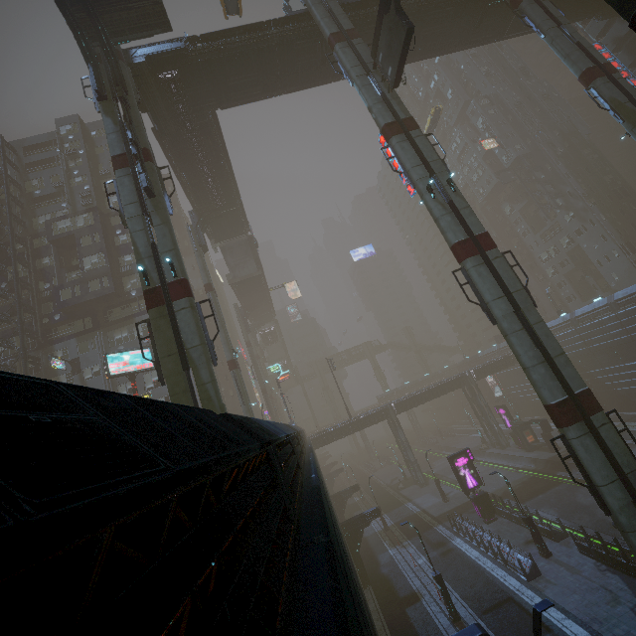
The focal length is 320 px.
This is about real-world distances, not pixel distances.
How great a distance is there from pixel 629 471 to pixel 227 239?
4635 cm

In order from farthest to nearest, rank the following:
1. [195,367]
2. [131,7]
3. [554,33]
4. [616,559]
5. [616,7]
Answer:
[554,33]
[131,7]
[616,559]
[195,367]
[616,7]

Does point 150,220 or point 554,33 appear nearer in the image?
point 150,220

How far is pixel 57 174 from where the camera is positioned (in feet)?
136

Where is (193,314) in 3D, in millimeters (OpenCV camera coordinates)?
(-6011, -168, 15328)

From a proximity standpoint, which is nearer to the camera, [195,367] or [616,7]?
[616,7]

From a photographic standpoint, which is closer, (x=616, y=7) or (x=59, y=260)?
(x=616, y=7)

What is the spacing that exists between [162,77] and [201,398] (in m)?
25.0

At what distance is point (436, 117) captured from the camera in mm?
48375

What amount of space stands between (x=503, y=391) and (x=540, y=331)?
56690mm

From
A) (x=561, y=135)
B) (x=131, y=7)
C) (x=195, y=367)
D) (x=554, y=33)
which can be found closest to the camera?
(x=195, y=367)

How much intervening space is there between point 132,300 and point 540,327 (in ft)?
126

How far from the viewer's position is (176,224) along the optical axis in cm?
6794

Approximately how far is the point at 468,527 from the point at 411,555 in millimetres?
5584

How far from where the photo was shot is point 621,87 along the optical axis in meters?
21.3

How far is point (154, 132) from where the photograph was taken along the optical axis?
28.9 metres

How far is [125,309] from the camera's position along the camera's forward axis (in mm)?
36719

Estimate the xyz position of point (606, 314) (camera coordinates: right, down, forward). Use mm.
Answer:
(36738, -443, 40469)

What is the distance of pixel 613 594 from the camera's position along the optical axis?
16.3m

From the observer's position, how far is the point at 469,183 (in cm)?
6869

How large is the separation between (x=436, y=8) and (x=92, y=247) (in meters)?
41.6

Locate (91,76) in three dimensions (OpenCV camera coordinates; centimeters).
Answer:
(-1362, -1458, 1916)

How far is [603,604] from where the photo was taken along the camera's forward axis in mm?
16031
